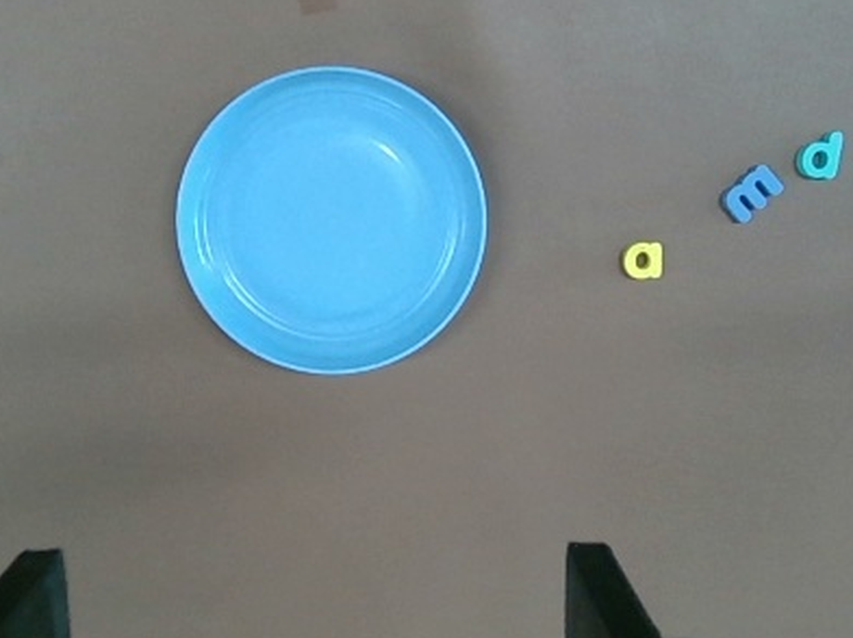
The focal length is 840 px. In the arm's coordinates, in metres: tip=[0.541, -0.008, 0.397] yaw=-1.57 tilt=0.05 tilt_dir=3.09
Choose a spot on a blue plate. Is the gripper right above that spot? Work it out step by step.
Blue plate: at (330, 222)
Going straight down, the gripper lands at: (360, 253)
Error right in the picture ≈ -0.019 m
Error up in the picture ≈ 0.021 m
Picture right, in the arm's axes = (cos(yaw), sin(yaw)) = (cos(-1.57), sin(-1.57)) = (0.001, -1.000)
Picture up, in the arm's axes = (-sin(yaw), cos(yaw)) = (1.000, 0.001)
Move = error right × picture right + error up × picture up = -0.019 × (0.001, -1.000) + 0.021 × (1.000, 0.001) = (0.021, 0.019) m
Target = tip + move = (0.541, -0.008) + (0.021, 0.019) = (0.562, 0.011) m
Length of the move = √(0.021² + 0.019²) = 0.028 m
Lined up (within 0.02 m)? 0.028 ≥ 0.02, so no
